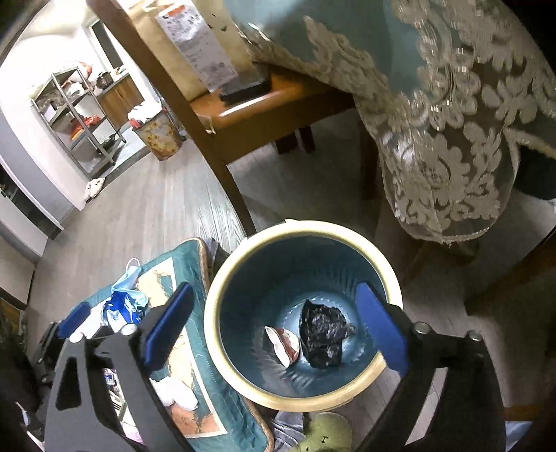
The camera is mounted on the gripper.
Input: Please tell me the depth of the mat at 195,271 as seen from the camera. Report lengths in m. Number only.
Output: 0.379
